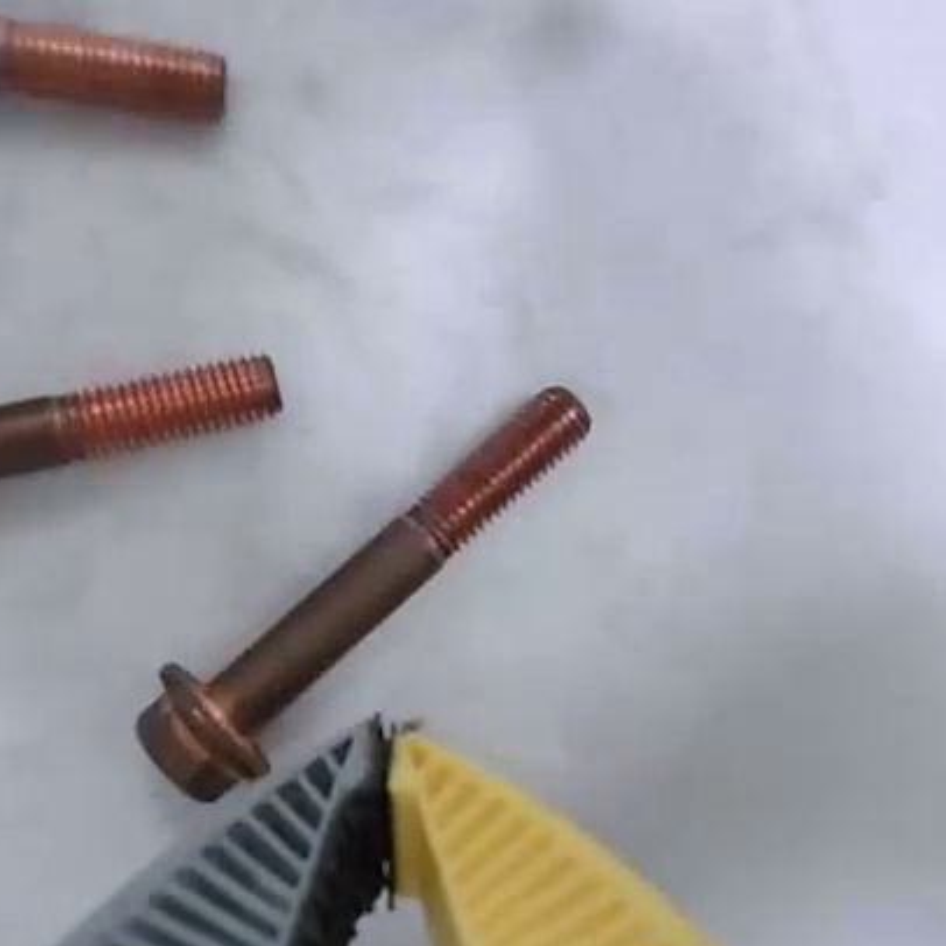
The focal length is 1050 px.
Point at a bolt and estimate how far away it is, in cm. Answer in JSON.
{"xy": [366, 595], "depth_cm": 14.6}
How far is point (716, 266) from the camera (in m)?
0.156
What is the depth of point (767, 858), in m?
0.156
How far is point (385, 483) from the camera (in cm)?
15.3
